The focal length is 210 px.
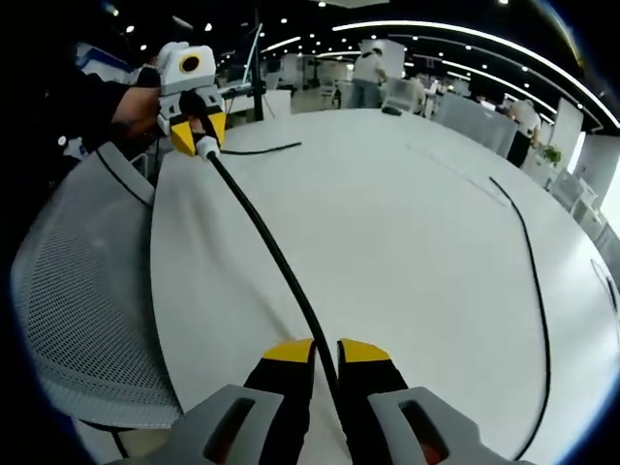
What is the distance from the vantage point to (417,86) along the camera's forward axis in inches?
80.15

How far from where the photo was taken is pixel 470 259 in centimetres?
20.5

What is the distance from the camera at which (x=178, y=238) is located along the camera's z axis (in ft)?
0.740

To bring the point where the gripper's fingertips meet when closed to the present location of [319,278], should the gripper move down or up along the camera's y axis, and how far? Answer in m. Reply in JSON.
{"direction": "up", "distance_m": 0.025}

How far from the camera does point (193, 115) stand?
0.196 meters

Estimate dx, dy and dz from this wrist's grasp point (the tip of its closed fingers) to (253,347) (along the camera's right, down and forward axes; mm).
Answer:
(-56, 24, 17)

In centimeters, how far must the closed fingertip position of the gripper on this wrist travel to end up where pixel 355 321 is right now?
4.5

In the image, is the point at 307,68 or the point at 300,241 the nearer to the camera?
the point at 300,241

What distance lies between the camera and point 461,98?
0.684 metres

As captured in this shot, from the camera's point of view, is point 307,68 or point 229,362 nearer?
point 229,362

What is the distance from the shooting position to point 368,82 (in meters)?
2.391

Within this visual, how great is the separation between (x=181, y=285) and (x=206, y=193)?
0.582ft

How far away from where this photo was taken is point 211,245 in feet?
0.715

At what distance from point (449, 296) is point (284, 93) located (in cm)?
213.5

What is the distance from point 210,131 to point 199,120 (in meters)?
0.050

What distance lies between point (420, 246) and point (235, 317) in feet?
0.690

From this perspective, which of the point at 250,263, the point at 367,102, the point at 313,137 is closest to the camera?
the point at 250,263

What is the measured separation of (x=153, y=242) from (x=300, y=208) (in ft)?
0.713

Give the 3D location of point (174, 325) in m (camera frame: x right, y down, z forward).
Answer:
(-0.135, 0.081, 0.146)

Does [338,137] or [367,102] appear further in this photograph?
[367,102]

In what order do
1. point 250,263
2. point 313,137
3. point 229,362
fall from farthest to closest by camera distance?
1. point 313,137
2. point 250,263
3. point 229,362

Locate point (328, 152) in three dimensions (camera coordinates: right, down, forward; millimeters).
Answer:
(23, -182, 400)

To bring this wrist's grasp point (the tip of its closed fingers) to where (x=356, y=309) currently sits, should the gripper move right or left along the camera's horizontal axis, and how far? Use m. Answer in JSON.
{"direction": "right", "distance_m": 0.030}

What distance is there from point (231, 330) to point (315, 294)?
0.268 ft

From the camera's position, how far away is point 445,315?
0.158 meters

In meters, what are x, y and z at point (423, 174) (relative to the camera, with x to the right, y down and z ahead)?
(0.208, -0.128, 0.351)

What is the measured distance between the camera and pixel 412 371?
126 mm
